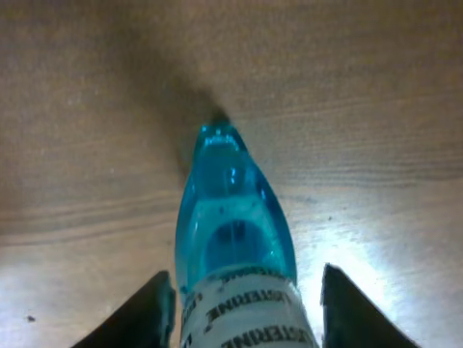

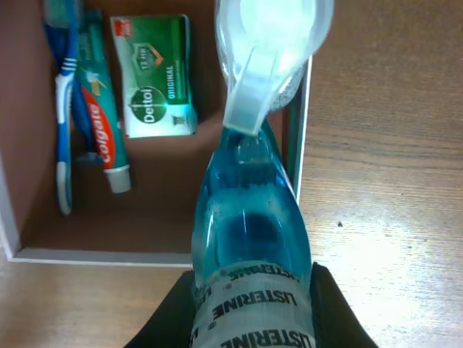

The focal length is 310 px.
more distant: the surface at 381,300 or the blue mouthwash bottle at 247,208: the surface at 381,300
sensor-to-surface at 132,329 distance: 34.7 cm
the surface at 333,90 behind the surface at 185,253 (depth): 3.5 cm
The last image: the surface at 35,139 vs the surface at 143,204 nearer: the surface at 35,139
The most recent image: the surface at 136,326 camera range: 34.6 cm
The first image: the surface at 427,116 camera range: 21.9 cm
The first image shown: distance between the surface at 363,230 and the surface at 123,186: 18.2 cm
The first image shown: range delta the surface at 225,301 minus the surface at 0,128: -13.7 cm
